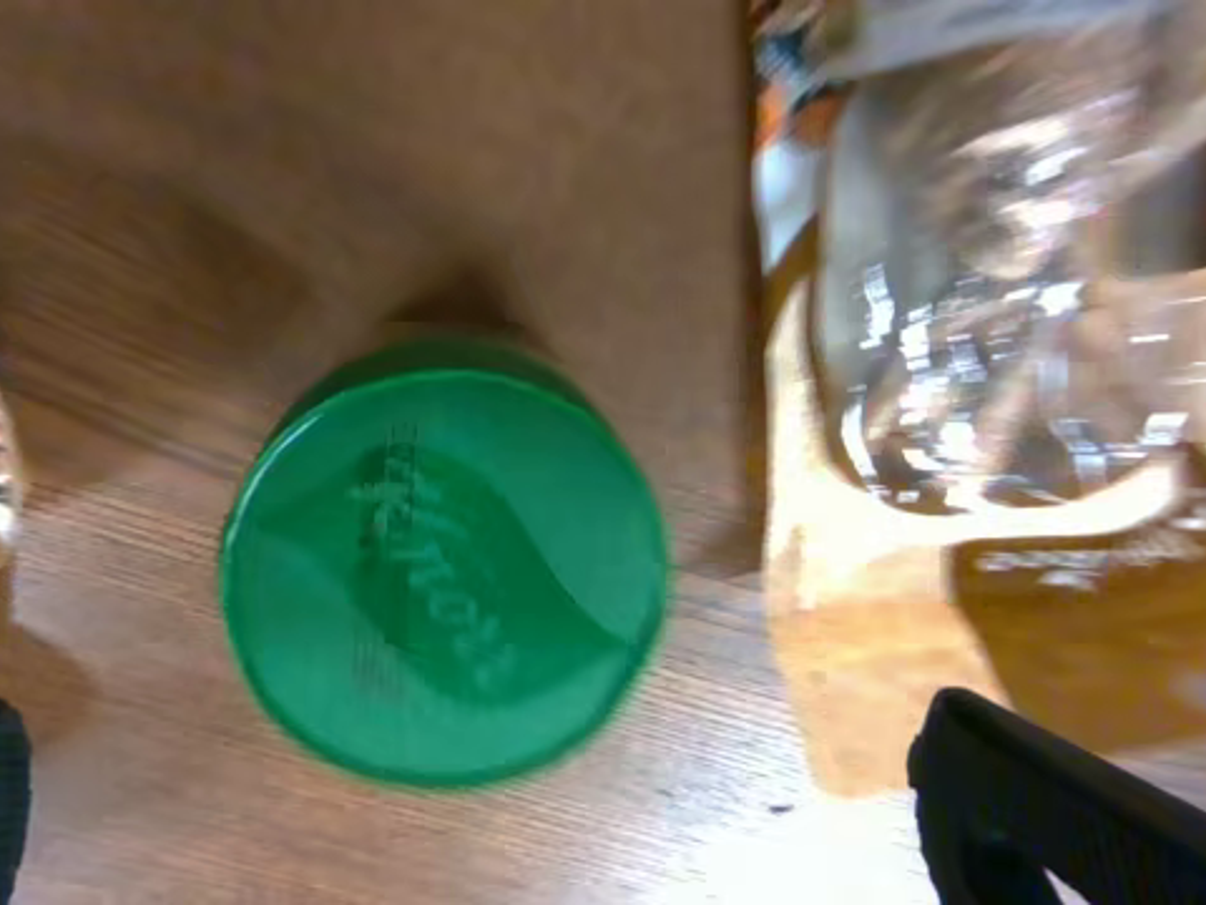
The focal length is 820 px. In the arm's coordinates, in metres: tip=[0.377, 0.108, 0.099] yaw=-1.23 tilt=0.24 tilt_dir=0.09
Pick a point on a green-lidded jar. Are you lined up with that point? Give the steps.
Green-lidded jar: pixel (445, 551)
Going straight down, the gripper lands at: (490, 646)
Gap right in the image ≈ -0.006 m
Gap up in the image ≈ 0.015 m
Image right, in the arm's axes = (cos(yaw), sin(yaw)) = (cos(-1.23), sin(-1.23)) = (0.334, -0.942)
Image up, in the arm's axes = (-sin(yaw), cos(yaw)) = (0.942, 0.334)
Move = gap right · image right + gap up · image up = -0.006 · (0.334, -0.942) + 0.015 · (0.942, 0.334) = (0.012, 0.011) m
Target = tip + move = (0.377, 0.108) + (0.012, 0.011) = (0.389, 0.119) m
Distance to move = √(0.012² + 0.011²) = 0.016 m
Lined up (within 0.02 m)? 0.016 < 0.02, so yes
